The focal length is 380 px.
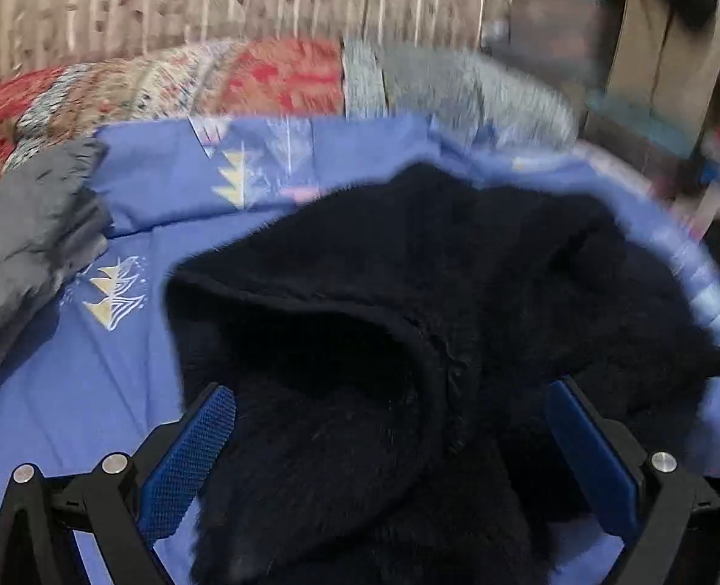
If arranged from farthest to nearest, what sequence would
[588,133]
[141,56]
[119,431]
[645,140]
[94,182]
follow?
[588,133] → [645,140] → [141,56] → [94,182] → [119,431]

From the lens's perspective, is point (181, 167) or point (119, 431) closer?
point (119, 431)

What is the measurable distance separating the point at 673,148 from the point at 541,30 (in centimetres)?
74.9

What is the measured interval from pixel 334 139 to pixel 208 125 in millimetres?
235

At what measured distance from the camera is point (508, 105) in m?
0.765

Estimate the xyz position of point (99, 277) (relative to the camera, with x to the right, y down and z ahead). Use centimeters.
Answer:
(-36.2, -1.7, 42.6)

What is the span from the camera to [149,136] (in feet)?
1.800

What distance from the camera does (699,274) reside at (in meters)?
0.462

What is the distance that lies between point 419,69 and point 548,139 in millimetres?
370

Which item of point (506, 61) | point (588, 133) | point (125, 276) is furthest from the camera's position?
point (506, 61)

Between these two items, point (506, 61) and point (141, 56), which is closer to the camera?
point (141, 56)

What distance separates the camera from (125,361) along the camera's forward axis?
0.324 meters

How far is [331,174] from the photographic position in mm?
626

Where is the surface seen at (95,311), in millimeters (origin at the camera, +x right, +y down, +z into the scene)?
(-326, 26, 375)

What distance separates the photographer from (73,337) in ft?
1.121

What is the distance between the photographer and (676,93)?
589mm

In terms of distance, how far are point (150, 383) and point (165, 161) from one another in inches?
16.31

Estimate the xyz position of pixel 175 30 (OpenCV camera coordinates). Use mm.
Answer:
(-663, -895, 944)

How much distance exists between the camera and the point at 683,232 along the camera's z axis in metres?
0.582

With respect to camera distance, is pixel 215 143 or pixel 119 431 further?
pixel 215 143

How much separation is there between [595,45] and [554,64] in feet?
0.570

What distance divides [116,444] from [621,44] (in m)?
1.336

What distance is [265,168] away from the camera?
608 mm
